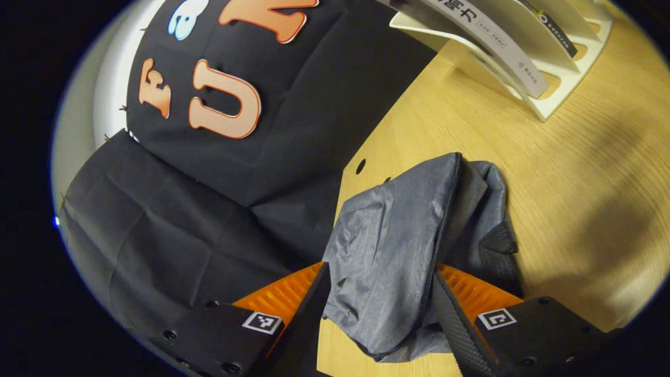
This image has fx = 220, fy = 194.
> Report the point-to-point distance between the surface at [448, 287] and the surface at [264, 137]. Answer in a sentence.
The distance is about 82.2 cm.
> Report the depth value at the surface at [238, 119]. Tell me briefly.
Close to 72.7 cm.
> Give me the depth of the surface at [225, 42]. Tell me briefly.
Roughly 48.1 cm.
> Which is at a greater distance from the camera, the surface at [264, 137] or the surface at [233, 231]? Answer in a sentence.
The surface at [233, 231] is the farther one.
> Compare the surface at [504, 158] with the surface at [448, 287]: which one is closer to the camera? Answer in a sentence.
That's the surface at [448, 287].
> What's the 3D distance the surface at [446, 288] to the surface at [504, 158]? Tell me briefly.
~19.1 cm
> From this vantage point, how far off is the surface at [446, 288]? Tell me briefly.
About 9.8 cm from the camera.
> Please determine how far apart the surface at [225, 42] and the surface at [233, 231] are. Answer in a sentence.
I'd say 92.4 cm.
